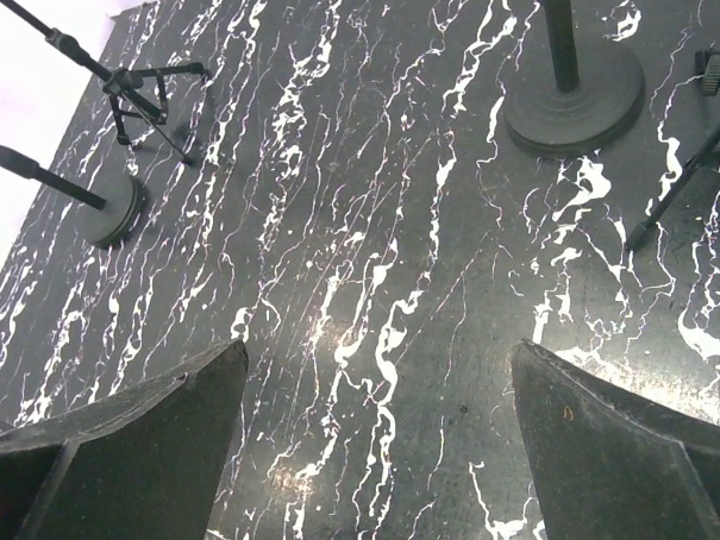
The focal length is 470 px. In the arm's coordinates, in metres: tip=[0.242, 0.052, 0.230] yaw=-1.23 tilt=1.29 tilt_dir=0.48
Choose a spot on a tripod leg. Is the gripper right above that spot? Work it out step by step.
Tripod leg: pixel (696, 159)
Going straight down, the gripper lands at: (512, 422)
Offset right in the picture ≈ 0.136 m
Offset up in the picture ≈ 0.139 m
Picture right, in the arm's axes = (cos(yaw), sin(yaw)) = (cos(-1.23), sin(-1.23)) = (0.334, -0.942)
Picture up, in the arm's axes = (-sin(yaw), cos(yaw)) = (0.942, 0.334)
Move = offset right × picture right + offset up × picture up = 0.136 × (0.334, -0.942) + 0.139 × (0.942, 0.334) = (0.176, -0.082) m
Target = tip + move = (0.242, 0.052) + (0.176, -0.082) = (0.418, -0.030) m
Length of the move = √(0.176² + (-0.082)²) = 0.194 m
Lined up (within 0.02 m)? 0.194 ≥ 0.02, so no
